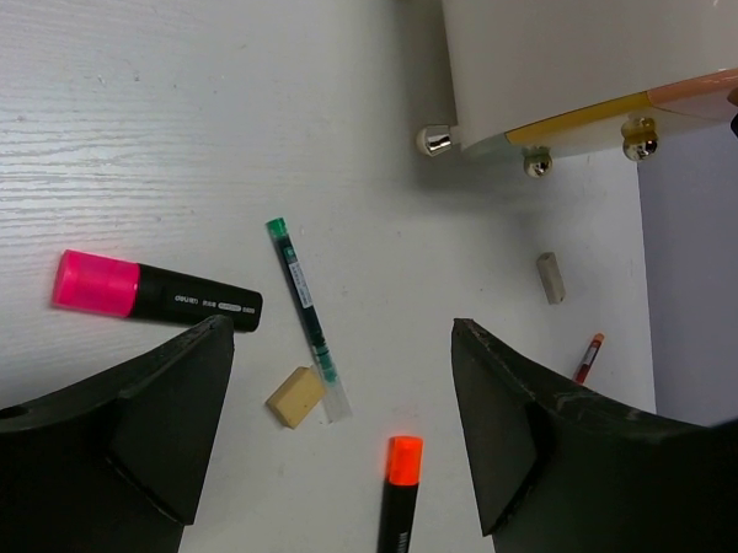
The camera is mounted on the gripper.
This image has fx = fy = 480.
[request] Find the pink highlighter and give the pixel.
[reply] (158,298)
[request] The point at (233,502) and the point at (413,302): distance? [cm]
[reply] 19.1cm
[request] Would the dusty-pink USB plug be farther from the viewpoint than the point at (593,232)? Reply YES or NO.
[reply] Can't see any dusty-pink USB plug
